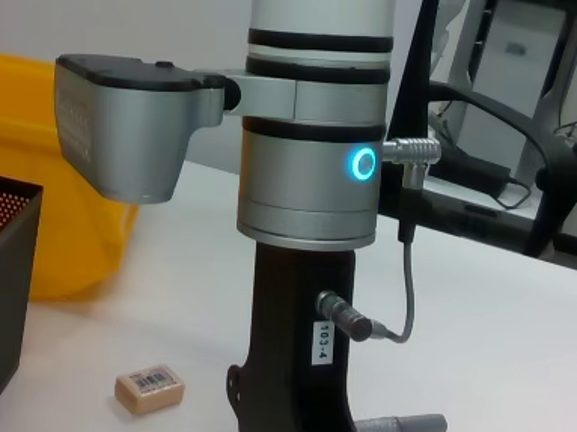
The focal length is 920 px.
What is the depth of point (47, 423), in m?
0.47
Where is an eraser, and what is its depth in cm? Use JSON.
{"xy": [146, 390], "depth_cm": 48.8}
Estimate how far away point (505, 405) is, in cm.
56.2
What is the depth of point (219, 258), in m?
0.68
